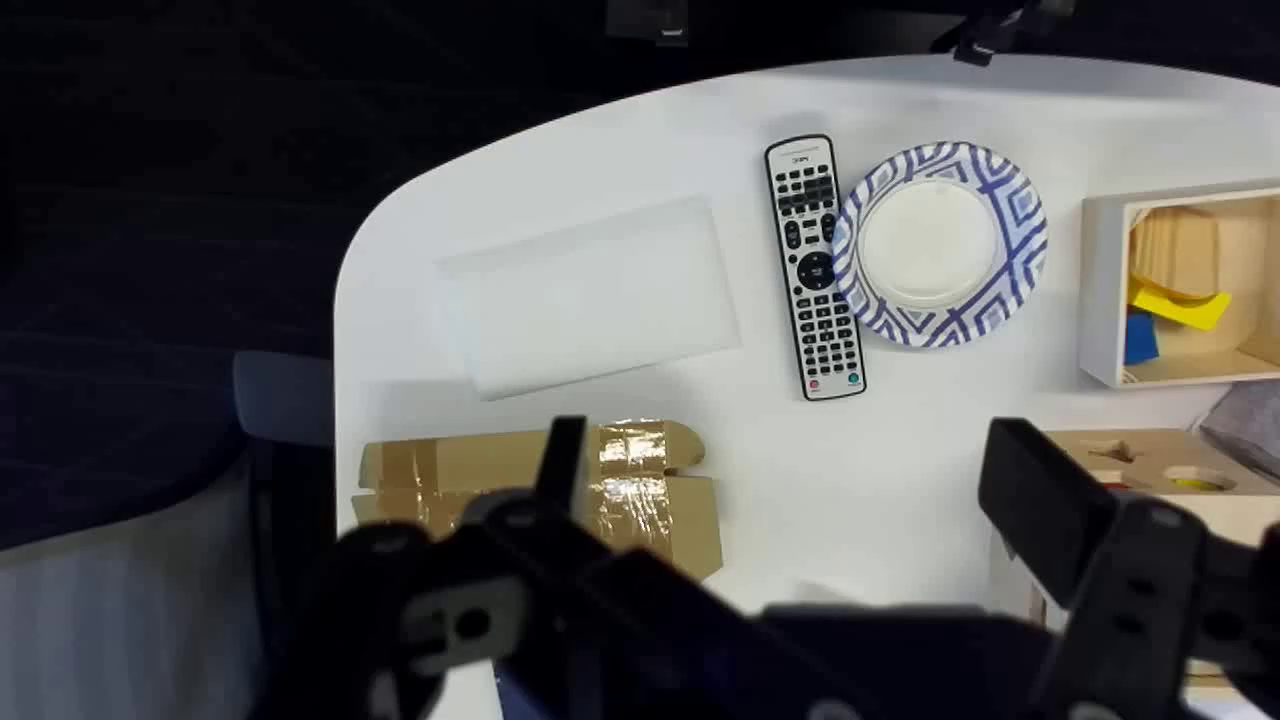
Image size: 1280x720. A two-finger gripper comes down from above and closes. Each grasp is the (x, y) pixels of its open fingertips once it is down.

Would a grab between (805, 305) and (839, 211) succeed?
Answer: No

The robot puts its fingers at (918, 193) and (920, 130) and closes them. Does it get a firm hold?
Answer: Yes

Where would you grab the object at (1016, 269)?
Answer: [[772, 263], [872, 254]]

